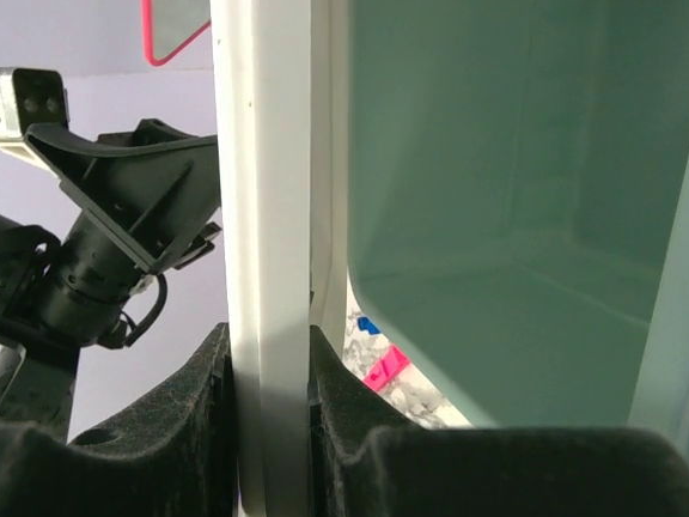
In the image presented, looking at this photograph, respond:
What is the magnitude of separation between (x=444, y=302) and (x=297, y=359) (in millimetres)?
193

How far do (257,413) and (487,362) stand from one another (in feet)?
0.522

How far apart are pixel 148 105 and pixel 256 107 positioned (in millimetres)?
930

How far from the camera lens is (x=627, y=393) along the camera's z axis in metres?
0.217

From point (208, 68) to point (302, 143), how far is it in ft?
3.184

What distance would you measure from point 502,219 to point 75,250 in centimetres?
25.7

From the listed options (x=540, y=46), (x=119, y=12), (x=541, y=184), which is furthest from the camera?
(x=119, y=12)

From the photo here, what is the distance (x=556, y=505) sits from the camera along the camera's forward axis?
3.2cm

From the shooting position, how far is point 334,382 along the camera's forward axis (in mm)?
97

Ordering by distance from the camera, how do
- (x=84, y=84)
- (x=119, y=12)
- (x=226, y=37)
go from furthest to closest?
1. (x=84, y=84)
2. (x=119, y=12)
3. (x=226, y=37)

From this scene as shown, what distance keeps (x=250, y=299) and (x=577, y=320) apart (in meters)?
0.214

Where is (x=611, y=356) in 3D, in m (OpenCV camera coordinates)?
(0.116, 0.043, 0.237)

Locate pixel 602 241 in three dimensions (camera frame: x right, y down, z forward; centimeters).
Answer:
(14.8, -1.0, 31.4)

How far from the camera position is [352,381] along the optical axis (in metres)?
0.097

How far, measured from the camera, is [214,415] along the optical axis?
0.080 m

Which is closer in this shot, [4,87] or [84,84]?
[4,87]

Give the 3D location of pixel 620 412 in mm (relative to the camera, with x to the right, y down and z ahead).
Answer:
(105, 59, 207)

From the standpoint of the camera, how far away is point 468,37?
0.273 meters

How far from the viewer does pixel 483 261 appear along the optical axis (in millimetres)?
310

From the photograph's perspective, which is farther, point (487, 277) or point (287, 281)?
point (487, 277)

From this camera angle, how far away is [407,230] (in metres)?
0.290

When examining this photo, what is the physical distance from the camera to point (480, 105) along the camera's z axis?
0.941 feet

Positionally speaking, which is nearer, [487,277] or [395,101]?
[395,101]
